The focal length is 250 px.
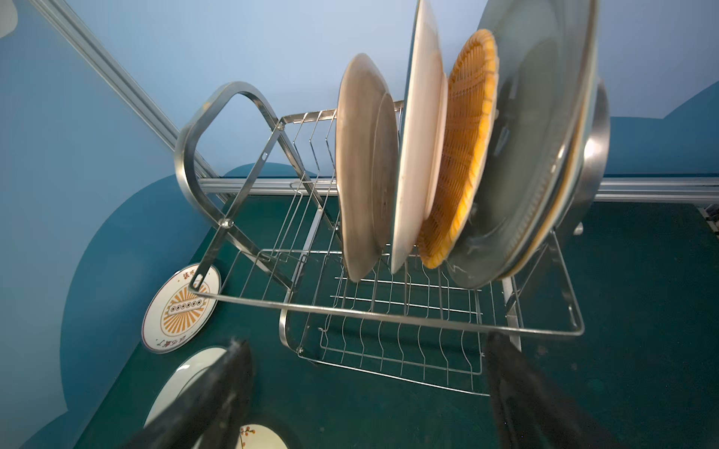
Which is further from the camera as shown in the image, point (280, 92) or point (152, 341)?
point (152, 341)

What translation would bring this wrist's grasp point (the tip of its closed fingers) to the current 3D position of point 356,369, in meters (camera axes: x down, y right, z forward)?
(0.225, -0.007, 0.355)

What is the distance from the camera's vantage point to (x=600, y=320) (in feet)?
1.330

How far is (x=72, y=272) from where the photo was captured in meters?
0.521

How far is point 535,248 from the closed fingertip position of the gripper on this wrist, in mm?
109

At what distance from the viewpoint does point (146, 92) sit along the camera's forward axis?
608 mm

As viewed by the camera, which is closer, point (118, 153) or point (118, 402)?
point (118, 402)

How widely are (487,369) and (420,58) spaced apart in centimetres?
13.0

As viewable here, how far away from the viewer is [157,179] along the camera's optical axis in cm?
66.6

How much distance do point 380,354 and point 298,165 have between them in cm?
34.4

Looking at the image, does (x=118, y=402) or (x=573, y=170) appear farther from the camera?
(x=118, y=402)

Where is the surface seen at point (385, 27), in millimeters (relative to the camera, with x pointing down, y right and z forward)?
(-259, 39, 392)

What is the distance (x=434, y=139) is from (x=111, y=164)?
2.478 ft

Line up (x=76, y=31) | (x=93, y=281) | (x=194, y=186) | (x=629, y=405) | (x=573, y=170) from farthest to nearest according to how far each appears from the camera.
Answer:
(x=93, y=281)
(x=76, y=31)
(x=629, y=405)
(x=194, y=186)
(x=573, y=170)

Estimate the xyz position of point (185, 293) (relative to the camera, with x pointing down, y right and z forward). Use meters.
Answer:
(0.209, -0.444, 0.632)

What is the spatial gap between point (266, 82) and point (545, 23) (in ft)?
1.640

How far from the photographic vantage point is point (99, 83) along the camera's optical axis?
0.547 meters

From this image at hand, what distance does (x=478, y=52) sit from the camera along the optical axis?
5.88 inches

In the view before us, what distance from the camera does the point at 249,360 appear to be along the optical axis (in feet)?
0.306

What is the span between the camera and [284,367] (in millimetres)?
483

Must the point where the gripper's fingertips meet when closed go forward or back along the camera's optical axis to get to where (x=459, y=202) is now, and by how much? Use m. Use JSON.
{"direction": "forward", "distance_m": 0.046}

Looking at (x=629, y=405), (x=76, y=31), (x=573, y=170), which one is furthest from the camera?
(x=76, y=31)

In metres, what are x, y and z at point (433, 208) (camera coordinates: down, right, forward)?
(0.002, 0.048, 0.169)

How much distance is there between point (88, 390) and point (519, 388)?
85.6 centimetres

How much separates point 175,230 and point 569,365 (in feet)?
3.026

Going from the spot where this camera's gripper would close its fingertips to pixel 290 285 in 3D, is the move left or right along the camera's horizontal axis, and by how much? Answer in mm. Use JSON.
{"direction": "left", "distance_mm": 110}

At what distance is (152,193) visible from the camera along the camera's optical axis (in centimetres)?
65.7
